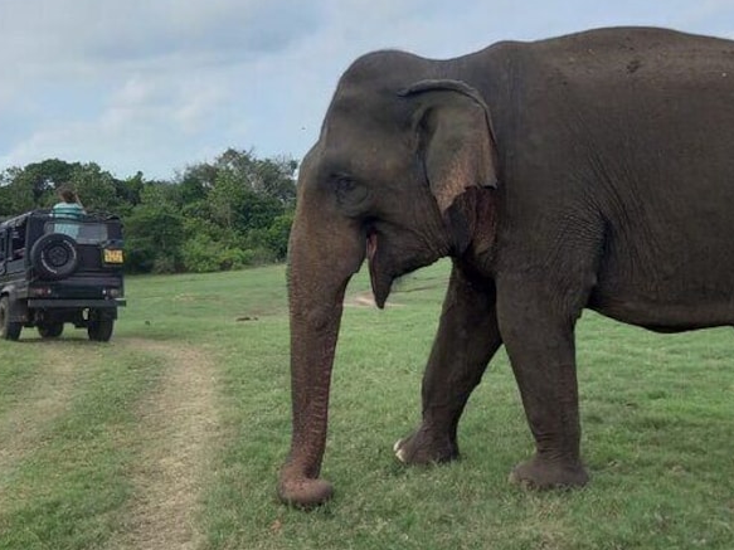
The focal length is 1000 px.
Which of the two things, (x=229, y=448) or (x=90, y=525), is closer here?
(x=90, y=525)

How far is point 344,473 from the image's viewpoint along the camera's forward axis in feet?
21.6

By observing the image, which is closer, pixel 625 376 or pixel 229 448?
pixel 229 448

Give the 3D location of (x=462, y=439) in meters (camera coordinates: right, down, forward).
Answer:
(0.73, 1.25, 7.58)

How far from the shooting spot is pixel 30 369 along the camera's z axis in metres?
13.7

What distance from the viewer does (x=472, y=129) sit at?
5610mm

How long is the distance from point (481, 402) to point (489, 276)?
3.33m

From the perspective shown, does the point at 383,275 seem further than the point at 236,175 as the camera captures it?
No

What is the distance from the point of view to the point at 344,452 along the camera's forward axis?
23.8ft

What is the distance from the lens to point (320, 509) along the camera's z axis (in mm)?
5698

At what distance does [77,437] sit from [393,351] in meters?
6.03

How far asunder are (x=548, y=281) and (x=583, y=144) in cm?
85

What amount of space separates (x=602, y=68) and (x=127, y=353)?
11.7 meters

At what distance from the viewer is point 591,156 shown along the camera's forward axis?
5.86 meters

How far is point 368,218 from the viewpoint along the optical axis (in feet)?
19.7

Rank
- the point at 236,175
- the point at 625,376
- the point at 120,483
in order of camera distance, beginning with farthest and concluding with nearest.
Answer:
the point at 236,175
the point at 625,376
the point at 120,483

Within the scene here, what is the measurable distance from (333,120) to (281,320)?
16618 mm

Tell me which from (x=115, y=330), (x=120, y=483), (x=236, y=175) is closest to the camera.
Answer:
(x=120, y=483)

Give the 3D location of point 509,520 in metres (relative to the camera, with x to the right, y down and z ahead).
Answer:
(0.76, 1.31, 5.33)

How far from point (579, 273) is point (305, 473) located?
197 centimetres

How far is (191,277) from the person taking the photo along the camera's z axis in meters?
48.8

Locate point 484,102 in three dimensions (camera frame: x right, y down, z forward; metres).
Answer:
(0.70, -1.02, 5.87)

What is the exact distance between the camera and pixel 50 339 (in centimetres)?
1936
